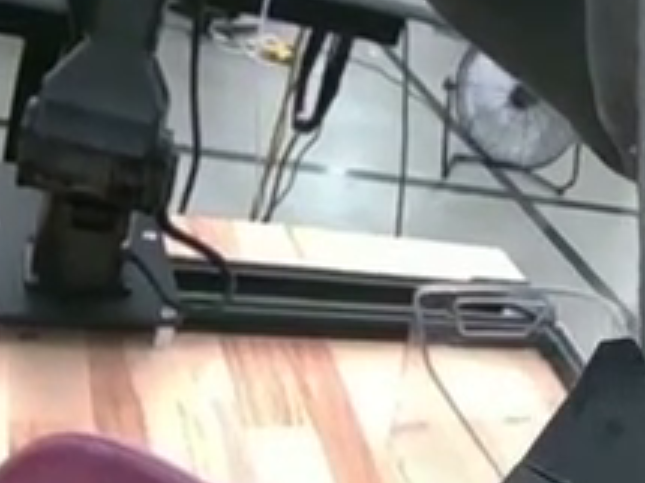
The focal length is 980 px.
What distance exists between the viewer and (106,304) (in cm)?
70.3

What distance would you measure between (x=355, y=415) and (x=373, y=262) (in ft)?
0.679

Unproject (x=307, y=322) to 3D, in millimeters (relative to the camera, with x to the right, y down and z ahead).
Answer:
(-7, 61, 761)

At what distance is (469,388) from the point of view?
74.8cm

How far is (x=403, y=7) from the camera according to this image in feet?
4.086

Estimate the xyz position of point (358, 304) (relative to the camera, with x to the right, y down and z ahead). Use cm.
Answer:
(3.2, 5.0, 79.5)

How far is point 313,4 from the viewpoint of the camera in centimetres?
120.8

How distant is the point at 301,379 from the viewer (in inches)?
27.90

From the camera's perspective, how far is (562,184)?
3.750 m

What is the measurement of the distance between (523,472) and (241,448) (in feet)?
1.874

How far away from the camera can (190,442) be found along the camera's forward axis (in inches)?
24.70

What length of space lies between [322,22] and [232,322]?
0.588m

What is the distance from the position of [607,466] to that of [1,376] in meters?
0.613

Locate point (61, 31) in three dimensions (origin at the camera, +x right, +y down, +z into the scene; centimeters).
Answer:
(-26.6, -22.5, 113.2)

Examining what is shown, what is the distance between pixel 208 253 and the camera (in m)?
0.780

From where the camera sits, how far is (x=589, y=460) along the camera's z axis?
0.073 meters
